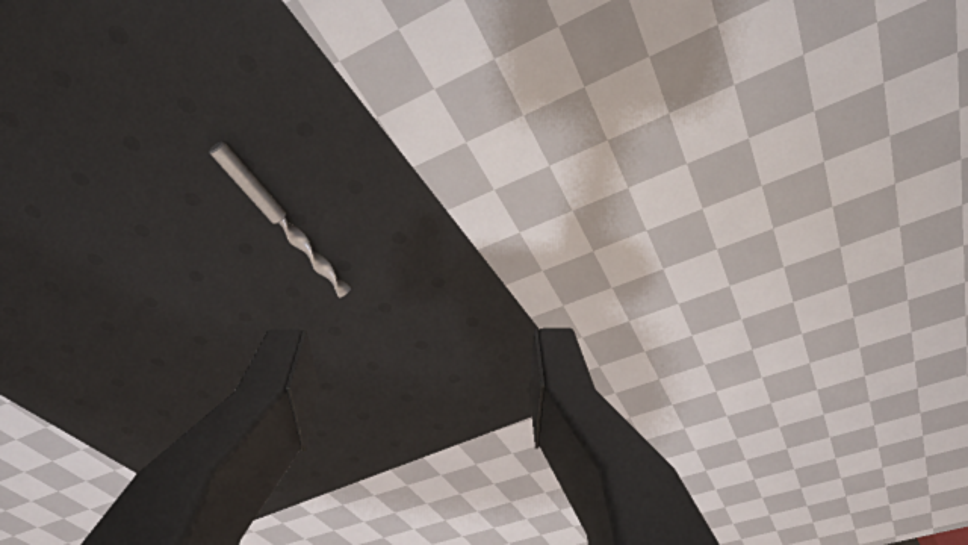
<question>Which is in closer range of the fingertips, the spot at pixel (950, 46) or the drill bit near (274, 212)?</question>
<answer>drill bit near (274, 212)</answer>
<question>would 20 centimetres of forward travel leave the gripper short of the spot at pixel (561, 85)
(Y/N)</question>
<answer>N</answer>
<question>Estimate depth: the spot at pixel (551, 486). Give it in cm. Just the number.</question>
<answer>38.5</answer>
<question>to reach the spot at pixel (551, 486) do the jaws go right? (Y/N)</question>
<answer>Y</answer>
